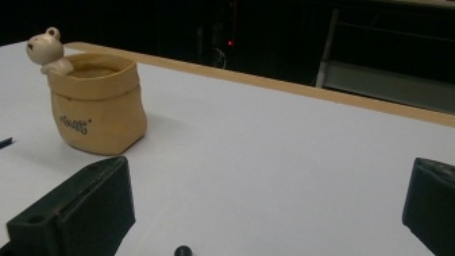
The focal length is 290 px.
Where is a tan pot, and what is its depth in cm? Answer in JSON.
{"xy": [100, 117], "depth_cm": 25.4}
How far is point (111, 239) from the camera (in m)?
0.078
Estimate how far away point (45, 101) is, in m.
0.369
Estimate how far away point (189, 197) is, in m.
0.238
